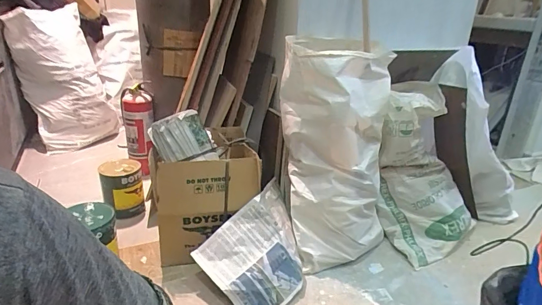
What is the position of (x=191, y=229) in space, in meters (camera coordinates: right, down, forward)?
(-0.265, 0.255, 1.200)

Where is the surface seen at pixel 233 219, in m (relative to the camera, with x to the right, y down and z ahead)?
(-0.124, 0.222, 1.192)

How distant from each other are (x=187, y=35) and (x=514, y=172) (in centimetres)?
194.9

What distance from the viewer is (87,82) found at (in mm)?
1945

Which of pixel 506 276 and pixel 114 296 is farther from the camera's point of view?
pixel 506 276

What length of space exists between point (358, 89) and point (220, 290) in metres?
0.752

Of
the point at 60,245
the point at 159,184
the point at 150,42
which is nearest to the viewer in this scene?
the point at 60,245

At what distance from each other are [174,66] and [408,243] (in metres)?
1.233

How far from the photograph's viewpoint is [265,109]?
1526 mm

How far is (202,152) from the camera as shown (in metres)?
1.211

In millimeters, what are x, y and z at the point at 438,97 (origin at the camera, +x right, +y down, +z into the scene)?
(661, -216, 1423)

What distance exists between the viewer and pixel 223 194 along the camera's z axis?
1191 mm

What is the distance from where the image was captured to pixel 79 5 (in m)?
2.045

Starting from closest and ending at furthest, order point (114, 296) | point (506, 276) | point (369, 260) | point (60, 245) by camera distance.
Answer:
1. point (60, 245)
2. point (114, 296)
3. point (506, 276)
4. point (369, 260)

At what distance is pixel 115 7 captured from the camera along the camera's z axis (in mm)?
2295

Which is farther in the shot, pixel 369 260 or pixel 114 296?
pixel 369 260

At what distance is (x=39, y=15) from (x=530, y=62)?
8.701 ft

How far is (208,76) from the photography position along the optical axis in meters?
1.515

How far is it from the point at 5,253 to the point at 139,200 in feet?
4.447

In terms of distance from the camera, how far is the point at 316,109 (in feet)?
3.864

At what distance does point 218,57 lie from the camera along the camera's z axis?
1572 millimetres

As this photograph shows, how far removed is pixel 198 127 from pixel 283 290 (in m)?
0.596

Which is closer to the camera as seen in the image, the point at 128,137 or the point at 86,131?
the point at 128,137
